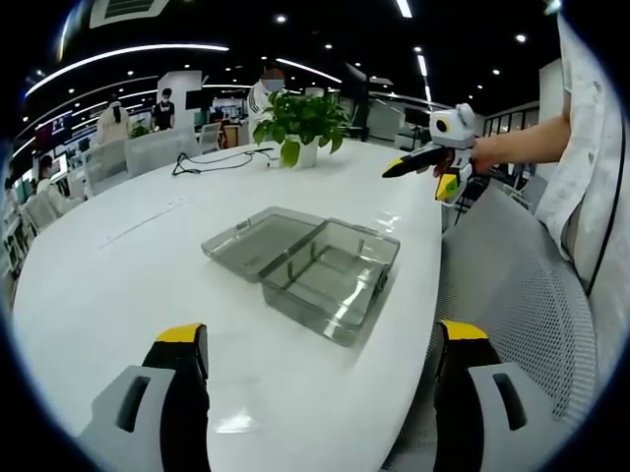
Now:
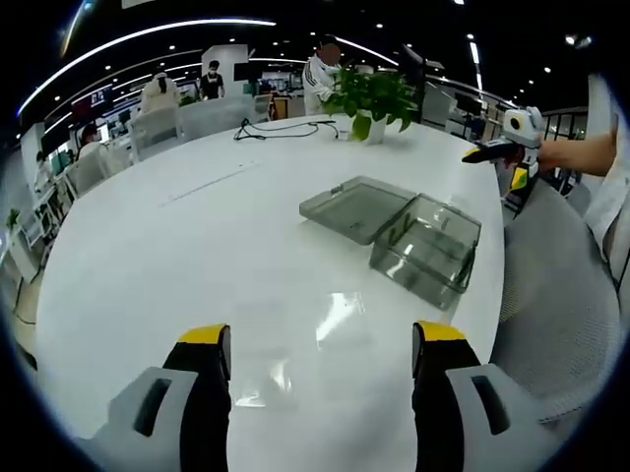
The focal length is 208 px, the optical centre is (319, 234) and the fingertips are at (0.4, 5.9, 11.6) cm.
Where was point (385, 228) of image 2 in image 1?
[279, 263]
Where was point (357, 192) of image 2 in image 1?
[267, 224]
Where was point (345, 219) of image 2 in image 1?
[241, 257]
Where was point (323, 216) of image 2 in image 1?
[222, 255]
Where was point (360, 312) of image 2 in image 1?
[247, 353]
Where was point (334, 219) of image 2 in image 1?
[229, 258]
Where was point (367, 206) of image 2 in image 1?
[272, 239]
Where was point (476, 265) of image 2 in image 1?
[396, 287]
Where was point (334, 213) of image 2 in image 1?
[234, 251]
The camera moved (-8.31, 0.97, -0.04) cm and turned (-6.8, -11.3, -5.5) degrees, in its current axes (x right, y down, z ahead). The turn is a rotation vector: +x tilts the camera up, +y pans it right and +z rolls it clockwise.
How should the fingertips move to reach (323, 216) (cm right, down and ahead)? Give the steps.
Match in image 1: (222, 255)
Lens distortion: too large to triangulate
Depth by eye ~ 26.5 cm
Right of the camera = (x - centre x) * depth / focal length = (323 - 319) * 26.5 / 208 = 0.5 cm
Down from the camera = (y - centre y) * depth / focal length = (216 - 234) * 26.5 / 208 = -2.3 cm
From the fingertips = (right, down, depth) - fingertips = (0.5, -2.3, 26.5) - (0.4, 5.9, 11.6) = (0.1, -8.2, 14.9) cm
Is that point where the fingertips would close? no
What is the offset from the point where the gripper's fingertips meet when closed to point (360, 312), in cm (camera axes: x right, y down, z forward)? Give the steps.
Match in image 1: (247, 353)
Lens distortion: too large to triangulate
Depth by eye ~ 19.5 cm
Right of the camera ~ 4.1 cm
Down from the camera ~ 7.7 cm
From the fingertips = (right, down, depth) - fingertips = (4.1, 7.7, 19.5) - (0.4, 5.9, 11.6) = (3.7, 1.8, 7.9) cm
Is that point where the fingertips would close? no
